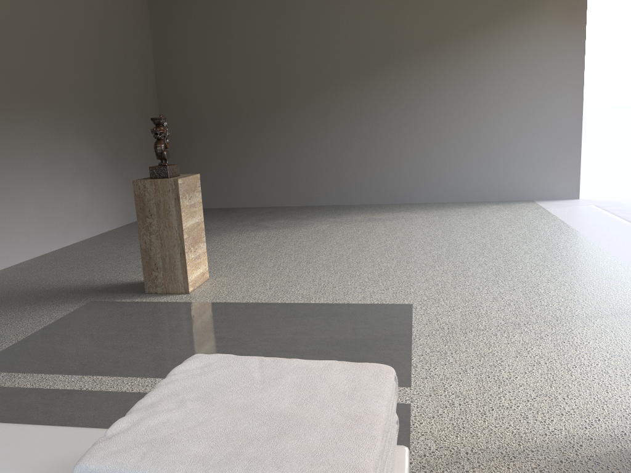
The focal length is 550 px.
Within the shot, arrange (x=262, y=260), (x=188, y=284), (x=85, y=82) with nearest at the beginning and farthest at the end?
(x=188, y=284) → (x=262, y=260) → (x=85, y=82)

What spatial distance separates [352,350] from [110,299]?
65.5 inches

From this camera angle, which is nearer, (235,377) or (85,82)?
(235,377)

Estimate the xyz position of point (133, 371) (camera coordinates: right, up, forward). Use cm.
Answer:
(-75, -58, 226)

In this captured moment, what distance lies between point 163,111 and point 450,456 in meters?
6.06

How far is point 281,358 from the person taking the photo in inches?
31.2

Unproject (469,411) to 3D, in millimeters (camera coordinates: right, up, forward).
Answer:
(515, -601, 1823)

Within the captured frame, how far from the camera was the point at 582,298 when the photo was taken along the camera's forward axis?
2.86 m

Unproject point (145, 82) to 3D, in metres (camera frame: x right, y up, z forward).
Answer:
(-2.01, 1.76, 6.47)

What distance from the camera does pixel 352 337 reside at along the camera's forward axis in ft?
8.22

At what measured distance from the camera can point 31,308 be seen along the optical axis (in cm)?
319

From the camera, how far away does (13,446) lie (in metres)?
0.84

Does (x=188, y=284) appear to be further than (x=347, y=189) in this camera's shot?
No

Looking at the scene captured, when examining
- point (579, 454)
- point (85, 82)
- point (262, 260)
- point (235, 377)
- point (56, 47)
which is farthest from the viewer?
point (85, 82)

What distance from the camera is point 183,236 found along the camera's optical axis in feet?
10.6

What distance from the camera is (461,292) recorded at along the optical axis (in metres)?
3.06

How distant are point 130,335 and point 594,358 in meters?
2.07

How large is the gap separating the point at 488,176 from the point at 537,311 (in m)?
3.78

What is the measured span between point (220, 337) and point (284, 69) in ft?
14.8

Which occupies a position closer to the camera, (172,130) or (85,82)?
(85,82)

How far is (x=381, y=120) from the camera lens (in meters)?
6.33

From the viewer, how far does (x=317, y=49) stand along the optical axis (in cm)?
630

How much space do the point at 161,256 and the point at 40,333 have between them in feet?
2.59
